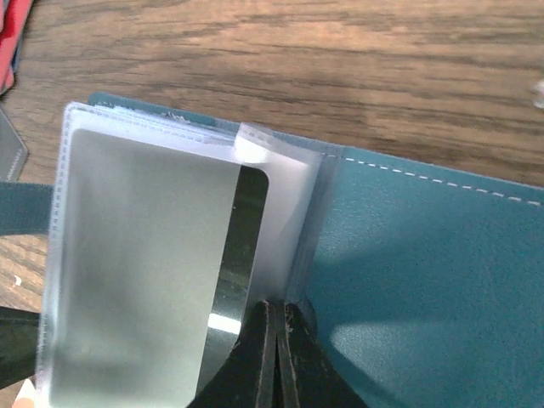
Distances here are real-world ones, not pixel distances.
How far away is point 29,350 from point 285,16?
12.4 centimetres

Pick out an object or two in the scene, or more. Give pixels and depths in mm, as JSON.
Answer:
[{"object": "top sleeve", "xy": [137, 272], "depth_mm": 87}, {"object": "teal card holder", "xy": [425, 280], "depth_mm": 76}]

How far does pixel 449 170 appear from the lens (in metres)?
0.075

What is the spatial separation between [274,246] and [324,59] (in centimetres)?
5.4

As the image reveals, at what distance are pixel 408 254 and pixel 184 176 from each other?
0.186 feet

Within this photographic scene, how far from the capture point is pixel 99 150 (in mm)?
83

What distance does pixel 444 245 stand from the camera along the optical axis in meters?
0.075

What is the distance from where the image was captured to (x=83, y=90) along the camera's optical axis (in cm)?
14.4

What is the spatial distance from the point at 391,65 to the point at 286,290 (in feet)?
0.208

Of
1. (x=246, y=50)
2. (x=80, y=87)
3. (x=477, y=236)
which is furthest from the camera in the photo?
(x=80, y=87)

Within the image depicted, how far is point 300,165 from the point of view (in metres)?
0.075

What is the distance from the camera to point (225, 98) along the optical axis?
0.108m

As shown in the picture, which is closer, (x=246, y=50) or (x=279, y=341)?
(x=279, y=341)

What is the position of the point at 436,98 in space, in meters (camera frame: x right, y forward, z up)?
(0.040, 0.079, 0.025)

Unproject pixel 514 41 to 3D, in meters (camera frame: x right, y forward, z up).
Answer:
(0.053, 0.072, 0.036)

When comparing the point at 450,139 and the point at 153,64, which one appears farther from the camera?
the point at 153,64

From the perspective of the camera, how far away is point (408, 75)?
0.269 feet

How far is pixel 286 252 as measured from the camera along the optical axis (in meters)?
0.082
